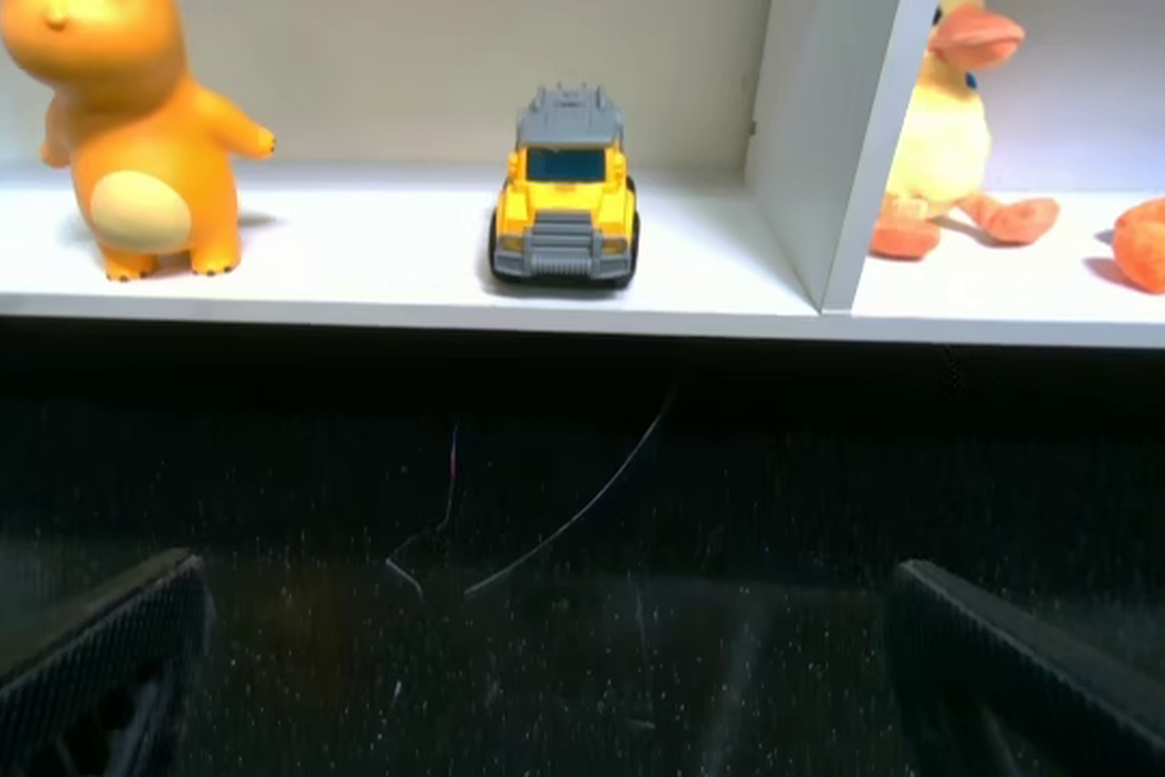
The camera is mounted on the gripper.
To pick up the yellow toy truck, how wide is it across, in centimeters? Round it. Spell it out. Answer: five centimetres
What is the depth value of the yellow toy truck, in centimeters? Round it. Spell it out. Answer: twenty-eight centimetres
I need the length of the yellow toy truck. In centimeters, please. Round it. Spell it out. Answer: eight centimetres
